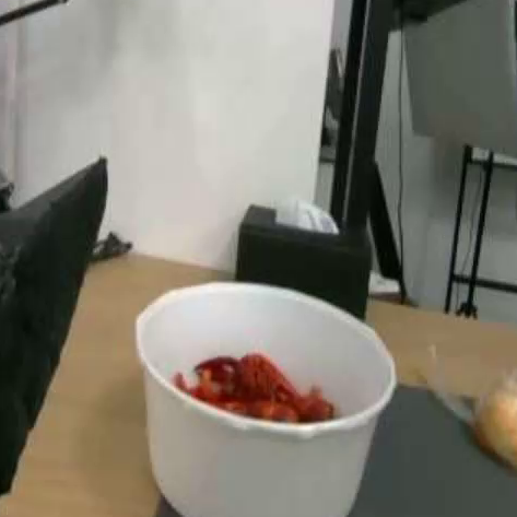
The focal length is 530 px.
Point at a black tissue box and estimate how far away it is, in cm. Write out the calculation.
Location: (302, 256)
Edge pixels: (237, 244), (369, 278)
Apparent size = √((369 - 237)² + (278 - 244)²) = 136 px
True size ≈ 19.6 cm
Depth = focal length × true size / apparent size = 530 × 19.6 / 136 = 76.4 cm
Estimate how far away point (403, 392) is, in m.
0.633
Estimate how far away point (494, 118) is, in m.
1.819
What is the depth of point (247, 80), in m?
0.888
